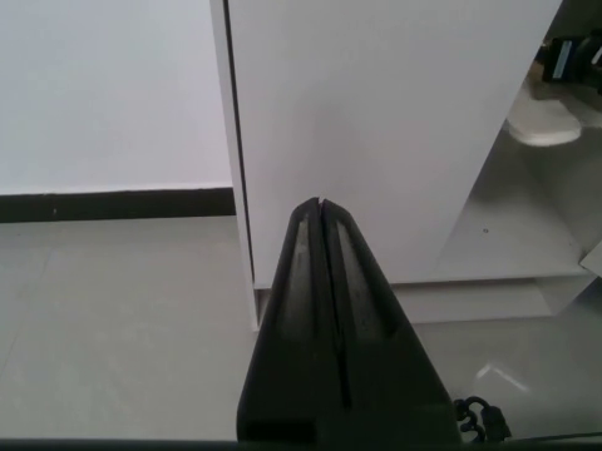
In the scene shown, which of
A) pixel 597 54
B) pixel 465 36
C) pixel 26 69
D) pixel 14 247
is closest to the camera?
pixel 465 36

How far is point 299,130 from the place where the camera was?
41.2cm

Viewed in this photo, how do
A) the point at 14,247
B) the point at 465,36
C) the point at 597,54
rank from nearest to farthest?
the point at 465,36 < the point at 597,54 < the point at 14,247

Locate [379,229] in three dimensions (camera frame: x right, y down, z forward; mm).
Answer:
(101, 6, 537)

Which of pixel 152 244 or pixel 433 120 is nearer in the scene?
pixel 433 120

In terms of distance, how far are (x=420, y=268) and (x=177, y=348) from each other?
17.06 inches

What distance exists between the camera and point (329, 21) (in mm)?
339

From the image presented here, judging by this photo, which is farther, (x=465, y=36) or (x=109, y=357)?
(x=109, y=357)

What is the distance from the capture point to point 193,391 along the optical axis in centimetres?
66.0

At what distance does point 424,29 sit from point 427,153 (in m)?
0.136

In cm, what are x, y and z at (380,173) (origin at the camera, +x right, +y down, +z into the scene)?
(8.9, -5.9, 46.5)

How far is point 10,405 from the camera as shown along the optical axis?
0.632 m

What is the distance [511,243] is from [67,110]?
2.601 ft

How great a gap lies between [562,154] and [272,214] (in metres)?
0.542

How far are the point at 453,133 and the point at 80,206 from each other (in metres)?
0.734

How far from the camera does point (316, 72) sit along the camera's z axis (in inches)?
14.51

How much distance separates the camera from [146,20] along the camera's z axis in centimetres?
60.2

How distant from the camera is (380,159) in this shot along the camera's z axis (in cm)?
45.1

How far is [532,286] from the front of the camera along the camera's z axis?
79.8 centimetres

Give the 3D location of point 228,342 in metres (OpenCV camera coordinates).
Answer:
(-0.129, 0.208, 0.714)

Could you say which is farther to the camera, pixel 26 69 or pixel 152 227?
pixel 152 227

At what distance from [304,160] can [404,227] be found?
0.179 metres

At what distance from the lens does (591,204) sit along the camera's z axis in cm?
66.1
